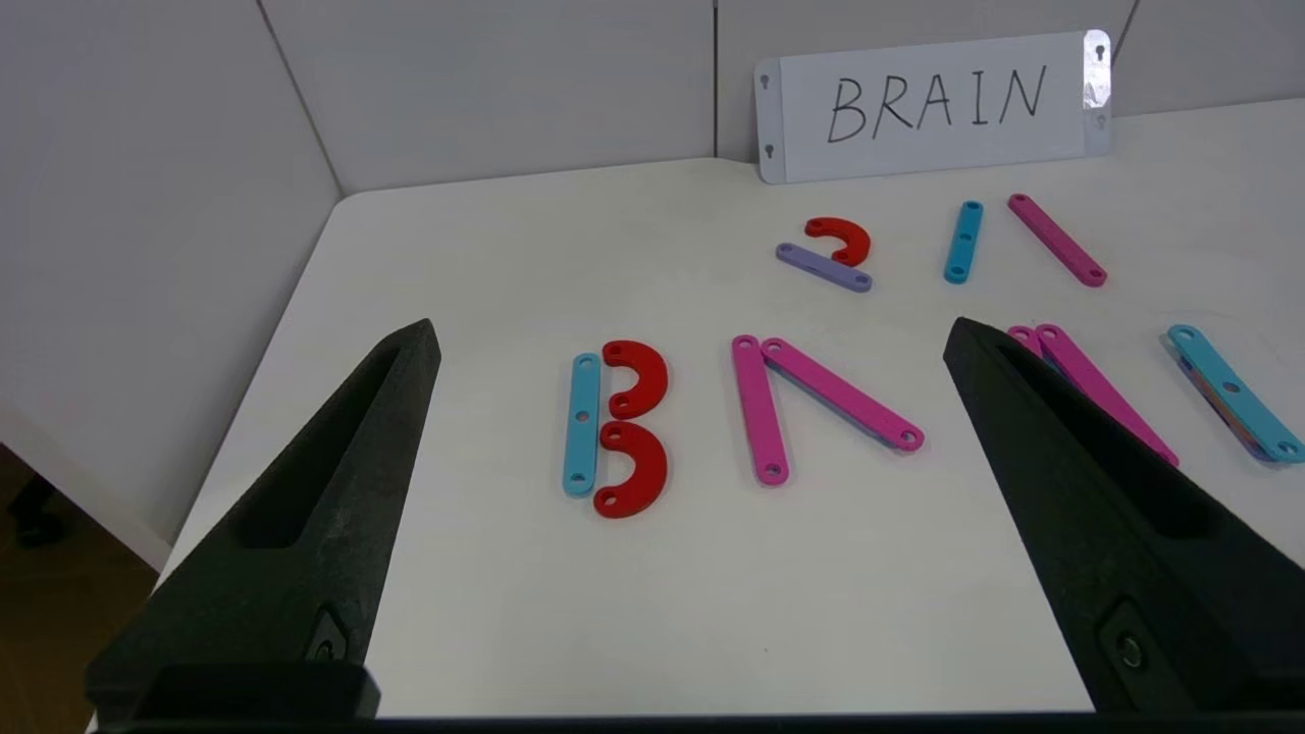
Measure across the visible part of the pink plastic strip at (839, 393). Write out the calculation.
Real span ≈ 12.7 cm
Edges: (763, 344), (920, 446)
Apparent span = √((920 − 763)² + (446 − 344)²) = 187 px
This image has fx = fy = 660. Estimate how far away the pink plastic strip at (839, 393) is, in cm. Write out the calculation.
Distance = focal length × real span ÷ apparent span = 660 × 12.7 ÷ 187 = 44.8 cm
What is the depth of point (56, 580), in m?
1.311
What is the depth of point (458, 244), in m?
0.601
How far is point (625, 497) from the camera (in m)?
0.396
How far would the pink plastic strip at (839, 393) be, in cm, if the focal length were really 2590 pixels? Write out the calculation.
Distance = focal length × real span ÷ apparent span = 2590 × 12.7 ÷ 187 = 175.9 cm
